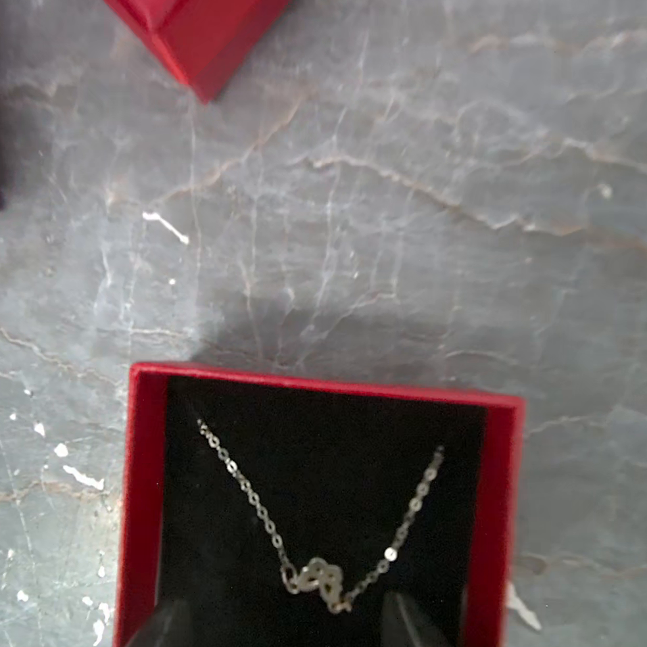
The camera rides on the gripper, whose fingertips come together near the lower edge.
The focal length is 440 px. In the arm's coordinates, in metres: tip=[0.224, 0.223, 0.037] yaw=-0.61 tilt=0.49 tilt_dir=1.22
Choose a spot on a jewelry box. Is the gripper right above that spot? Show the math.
Jewelry box: pixel (146, 486)
Spot straight below the gripper: (301, 566)
Offset right in the image ≈ -0.039 m
Offset up in the image ≈ 0.021 m
Image right, in the arm's axes = (cos(yaw), sin(yaw)) = (cos(-0.61), sin(-0.61)) = (0.820, -0.573)
Image up, in the arm's axes = (-sin(yaw), cos(yaw)) = (0.573, 0.820)
Move = offset right · image right + offset up · image up = -0.039 · (0.820, -0.573) + 0.021 · (0.573, 0.820) = (-0.020, 0.040) m
Target = tip + move = (0.224, 0.223) + (-0.020, 0.040) = (0.204, 0.263) m
Length of the move = √((-0.020)² + 0.040²) = 0.045 m
Lined up (within 0.02 m)? 0.045 ≥ 0.02, so no
